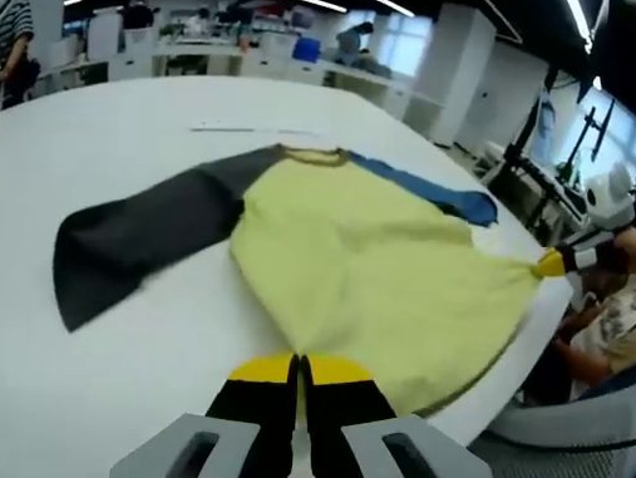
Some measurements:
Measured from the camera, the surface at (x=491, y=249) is 0.396 m away.
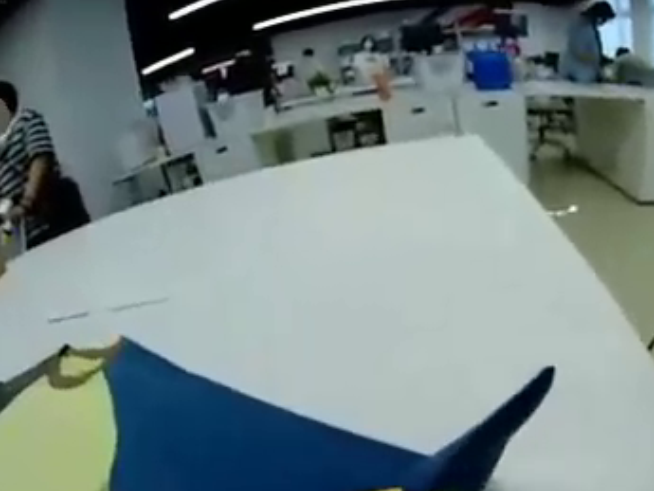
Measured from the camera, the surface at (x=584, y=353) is 0.222 m away.
